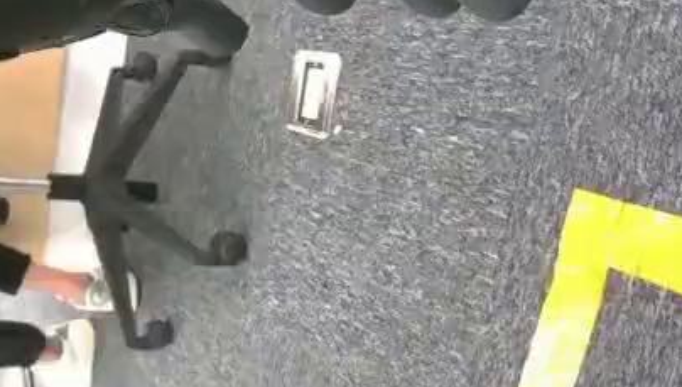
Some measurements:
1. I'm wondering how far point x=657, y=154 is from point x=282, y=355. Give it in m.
0.498 meters.
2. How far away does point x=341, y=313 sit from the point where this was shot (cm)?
77.3 centimeters.
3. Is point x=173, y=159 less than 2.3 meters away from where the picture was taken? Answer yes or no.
Yes.
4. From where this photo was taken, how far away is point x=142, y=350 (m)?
1.141 meters.
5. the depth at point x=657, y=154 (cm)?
52.0 centimeters.
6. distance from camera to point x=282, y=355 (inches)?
33.6 inches.
